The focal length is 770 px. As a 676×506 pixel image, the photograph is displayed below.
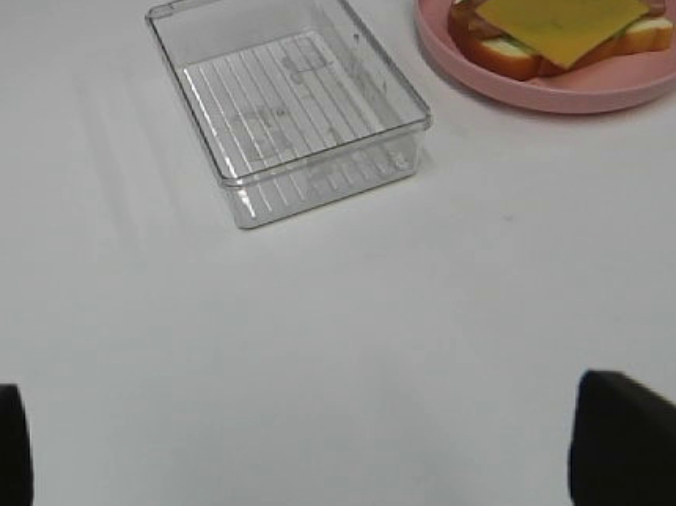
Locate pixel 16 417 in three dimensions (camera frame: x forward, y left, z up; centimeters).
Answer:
(11.3, 4.7, -2.4)

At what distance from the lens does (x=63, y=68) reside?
574 mm

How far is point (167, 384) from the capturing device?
15.89 inches

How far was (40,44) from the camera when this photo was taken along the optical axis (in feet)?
1.945

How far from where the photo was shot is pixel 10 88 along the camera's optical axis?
1.835 feet

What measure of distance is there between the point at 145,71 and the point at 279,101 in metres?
0.108

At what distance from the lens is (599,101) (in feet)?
1.663

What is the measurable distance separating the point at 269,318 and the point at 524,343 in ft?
0.448

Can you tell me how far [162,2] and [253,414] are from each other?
1.257 ft

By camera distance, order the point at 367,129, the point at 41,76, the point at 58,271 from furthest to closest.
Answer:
1. the point at 41,76
2. the point at 367,129
3. the point at 58,271

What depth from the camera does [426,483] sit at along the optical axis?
36.9cm

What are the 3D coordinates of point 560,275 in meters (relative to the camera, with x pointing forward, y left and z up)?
(0.444, -0.124, -0.013)

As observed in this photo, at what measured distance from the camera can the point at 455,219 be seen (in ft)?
1.550

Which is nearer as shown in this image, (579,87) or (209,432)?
(209,432)

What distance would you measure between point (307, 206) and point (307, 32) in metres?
0.182

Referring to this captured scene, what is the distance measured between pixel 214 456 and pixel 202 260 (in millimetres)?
124

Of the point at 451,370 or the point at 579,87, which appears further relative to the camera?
the point at 579,87

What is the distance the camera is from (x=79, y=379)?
16.00 inches

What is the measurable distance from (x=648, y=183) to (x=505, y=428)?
19.6 centimetres

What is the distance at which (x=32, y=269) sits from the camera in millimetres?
453

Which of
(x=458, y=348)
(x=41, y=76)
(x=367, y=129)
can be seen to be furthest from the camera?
(x=41, y=76)

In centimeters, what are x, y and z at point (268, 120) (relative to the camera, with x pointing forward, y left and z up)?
(53.2, 4.8, 9.2)
